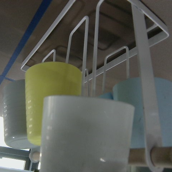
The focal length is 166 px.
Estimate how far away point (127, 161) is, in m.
0.112
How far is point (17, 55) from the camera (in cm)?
32.0
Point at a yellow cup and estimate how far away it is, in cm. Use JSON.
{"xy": [51, 80], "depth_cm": 17.5}
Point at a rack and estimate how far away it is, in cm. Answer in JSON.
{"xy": [143, 54], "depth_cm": 16.0}
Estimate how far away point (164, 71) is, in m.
0.308
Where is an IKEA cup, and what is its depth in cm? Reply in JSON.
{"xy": [88, 136], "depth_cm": 10.0}
